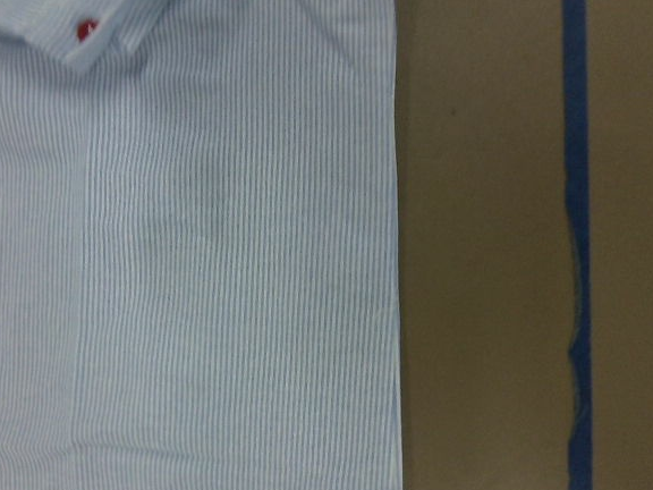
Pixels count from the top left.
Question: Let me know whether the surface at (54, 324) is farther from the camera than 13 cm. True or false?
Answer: True

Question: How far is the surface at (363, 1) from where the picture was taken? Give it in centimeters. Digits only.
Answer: 24

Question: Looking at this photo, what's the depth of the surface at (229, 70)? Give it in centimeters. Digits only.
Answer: 25

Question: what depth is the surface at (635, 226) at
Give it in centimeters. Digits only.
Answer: 22

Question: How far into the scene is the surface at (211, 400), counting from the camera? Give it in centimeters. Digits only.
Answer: 25

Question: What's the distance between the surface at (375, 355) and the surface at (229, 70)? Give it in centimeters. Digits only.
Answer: 15

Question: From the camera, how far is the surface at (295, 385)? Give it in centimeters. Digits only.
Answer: 24

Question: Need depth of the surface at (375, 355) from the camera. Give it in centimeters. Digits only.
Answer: 24

